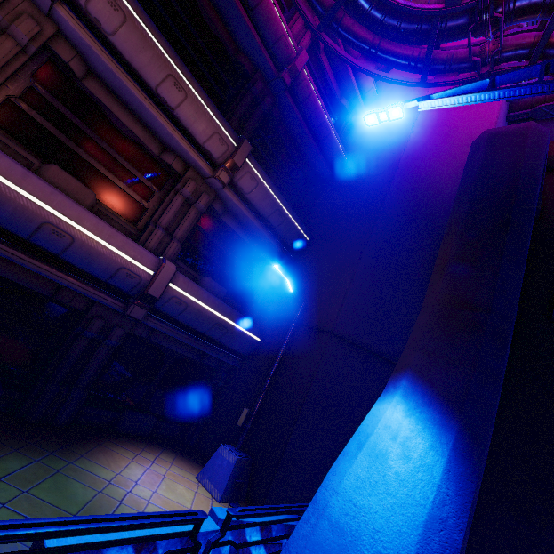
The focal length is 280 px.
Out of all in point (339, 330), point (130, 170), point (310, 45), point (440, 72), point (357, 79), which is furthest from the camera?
point (357, 79)

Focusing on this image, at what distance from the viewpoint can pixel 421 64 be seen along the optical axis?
34.1 feet

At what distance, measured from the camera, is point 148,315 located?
7850mm

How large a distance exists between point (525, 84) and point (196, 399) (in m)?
11.4

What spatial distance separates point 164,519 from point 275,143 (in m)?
12.1

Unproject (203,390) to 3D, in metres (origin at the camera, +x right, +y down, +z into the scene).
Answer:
(-2.72, 4.21, 10.47)

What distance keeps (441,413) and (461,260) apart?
10.7 ft

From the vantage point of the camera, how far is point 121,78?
6711mm

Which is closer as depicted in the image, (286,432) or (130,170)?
(130,170)

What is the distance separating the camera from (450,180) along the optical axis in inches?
455

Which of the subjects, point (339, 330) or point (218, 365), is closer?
point (339, 330)

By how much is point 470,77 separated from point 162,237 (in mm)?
11512

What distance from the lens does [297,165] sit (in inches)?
510

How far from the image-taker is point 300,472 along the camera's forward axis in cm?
802

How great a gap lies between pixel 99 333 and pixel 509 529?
35.0ft

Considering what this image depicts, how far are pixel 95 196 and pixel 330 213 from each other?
863 centimetres

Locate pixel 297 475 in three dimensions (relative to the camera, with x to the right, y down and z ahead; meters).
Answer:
(0.58, 5.60, 8.00)

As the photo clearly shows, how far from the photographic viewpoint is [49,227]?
577 centimetres

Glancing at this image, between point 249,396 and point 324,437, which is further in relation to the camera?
point 249,396

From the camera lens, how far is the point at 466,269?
5812mm

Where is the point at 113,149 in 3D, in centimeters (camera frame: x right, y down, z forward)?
(-431, -335, 750)

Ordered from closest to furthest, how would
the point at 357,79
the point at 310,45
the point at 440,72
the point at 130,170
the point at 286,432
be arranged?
the point at 130,170
the point at 286,432
the point at 440,72
the point at 310,45
the point at 357,79

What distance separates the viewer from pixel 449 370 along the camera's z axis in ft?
15.5
